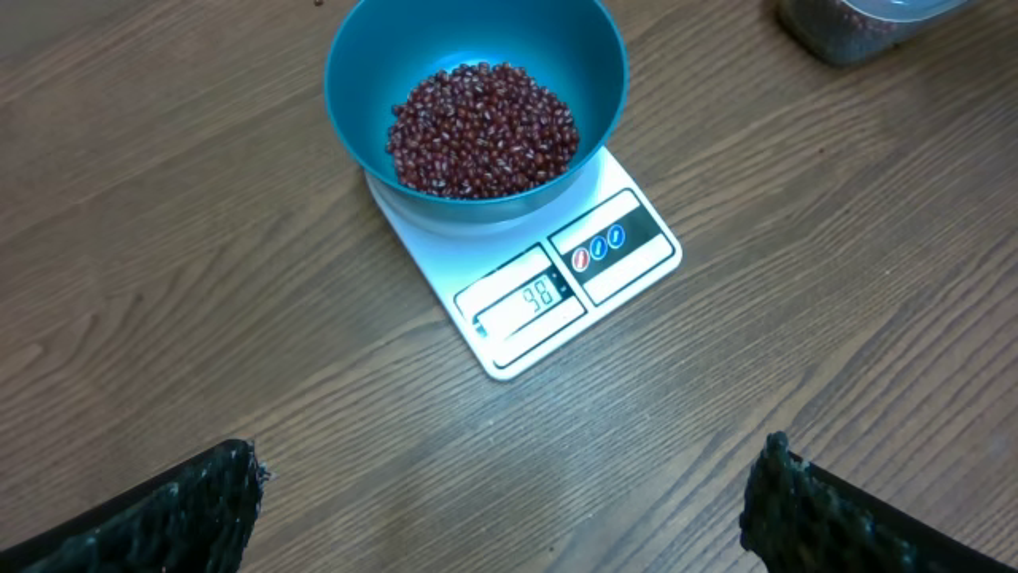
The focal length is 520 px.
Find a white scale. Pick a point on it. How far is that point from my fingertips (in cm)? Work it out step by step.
Where the fingertips would meet: pixel (505, 471), depth ≈ 9.5 cm
White scale: pixel (532, 276), depth ≈ 33.3 cm
Forward = object depth − fingertip depth = 33.3 − 9.5 = 23.8 cm
Right of the fingertips ≈ 1.4 cm
Down from the fingertips ≈ -4.1 cm
Straight-line distance = √(forward² + right² + down²) = √(23.8² + 1.4² + (-4.1)²) = 24.2 cm
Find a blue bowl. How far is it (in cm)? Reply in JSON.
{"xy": [404, 38], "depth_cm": 32.5}
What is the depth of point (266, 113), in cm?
40.0
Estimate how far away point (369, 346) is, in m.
0.34
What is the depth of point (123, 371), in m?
0.34
